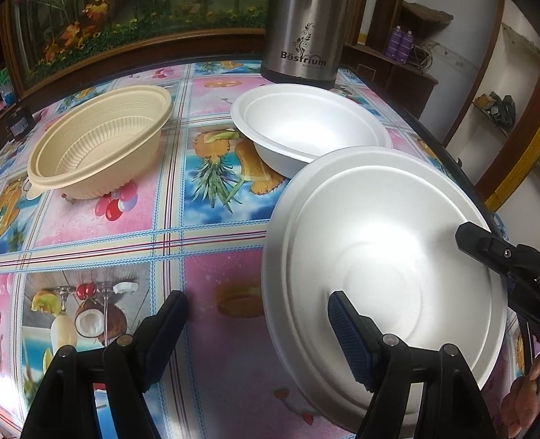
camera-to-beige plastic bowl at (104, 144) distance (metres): 0.186
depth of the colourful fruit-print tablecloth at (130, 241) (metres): 0.131
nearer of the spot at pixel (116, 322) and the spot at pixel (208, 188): spot at pixel (116, 322)
